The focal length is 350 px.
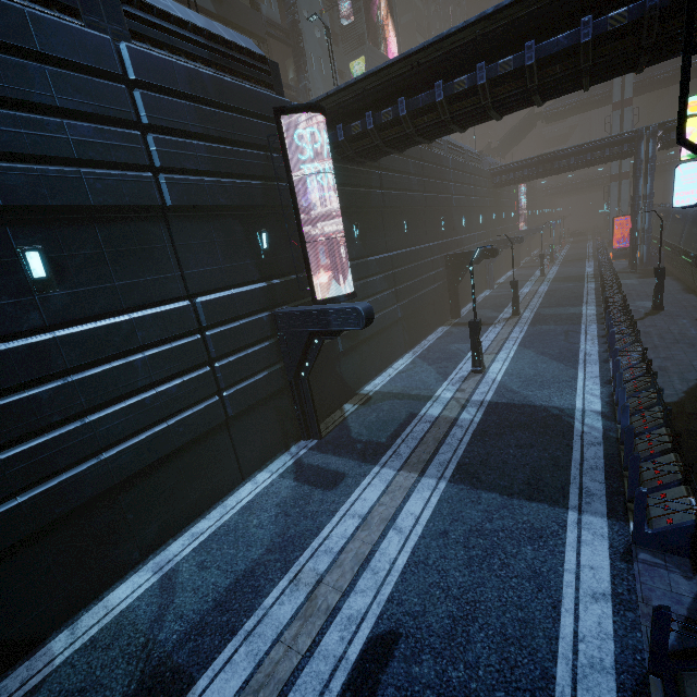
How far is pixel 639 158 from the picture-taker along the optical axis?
30.8 meters

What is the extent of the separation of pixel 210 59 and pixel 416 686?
15450mm

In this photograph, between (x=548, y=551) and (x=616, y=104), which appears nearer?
(x=548, y=551)

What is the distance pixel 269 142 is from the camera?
1153 cm

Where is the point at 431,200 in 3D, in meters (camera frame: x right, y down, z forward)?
(5.64, -10.00, 23.61)

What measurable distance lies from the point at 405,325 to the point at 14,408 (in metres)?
17.5

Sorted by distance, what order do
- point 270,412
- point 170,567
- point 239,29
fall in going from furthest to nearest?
point 239,29
point 270,412
point 170,567

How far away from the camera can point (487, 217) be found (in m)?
37.3

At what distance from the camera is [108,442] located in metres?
7.81

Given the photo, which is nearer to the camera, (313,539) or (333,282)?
(313,539)

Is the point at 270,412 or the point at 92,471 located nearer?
the point at 92,471

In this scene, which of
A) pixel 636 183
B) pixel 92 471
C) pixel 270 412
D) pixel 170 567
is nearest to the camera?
pixel 92 471

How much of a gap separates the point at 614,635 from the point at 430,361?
45.8 ft

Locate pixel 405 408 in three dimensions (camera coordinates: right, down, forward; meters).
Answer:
(2.31, 2.44, 14.07)

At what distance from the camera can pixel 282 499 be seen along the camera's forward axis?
10.0 m

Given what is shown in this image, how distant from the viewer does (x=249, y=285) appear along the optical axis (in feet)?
36.5

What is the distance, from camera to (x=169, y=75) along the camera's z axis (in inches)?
348

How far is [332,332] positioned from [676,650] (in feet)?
30.4

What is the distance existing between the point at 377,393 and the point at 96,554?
435 inches

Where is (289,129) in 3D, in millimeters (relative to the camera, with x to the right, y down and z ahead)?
(-2113, -7812, 12406)

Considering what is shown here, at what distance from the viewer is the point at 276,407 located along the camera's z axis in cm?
1230

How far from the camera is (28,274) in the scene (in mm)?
6828

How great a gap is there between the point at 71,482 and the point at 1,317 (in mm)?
3535
